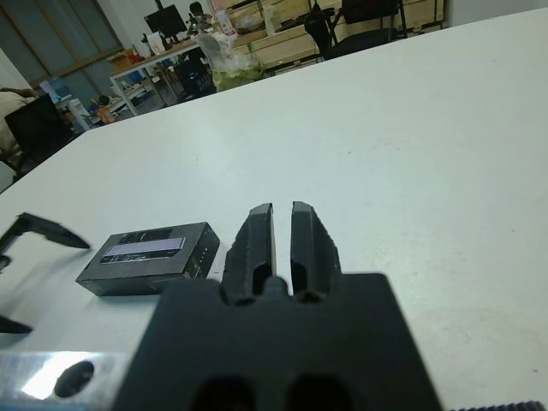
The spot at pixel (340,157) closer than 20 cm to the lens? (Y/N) N.
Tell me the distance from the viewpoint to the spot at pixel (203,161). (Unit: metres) 0.384 m.
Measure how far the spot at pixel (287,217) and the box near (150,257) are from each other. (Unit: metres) 0.122 m.
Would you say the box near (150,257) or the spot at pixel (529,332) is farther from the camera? The box near (150,257).
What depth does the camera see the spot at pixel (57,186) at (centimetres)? 51.2 cm.
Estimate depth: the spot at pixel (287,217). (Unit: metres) 0.234 m.
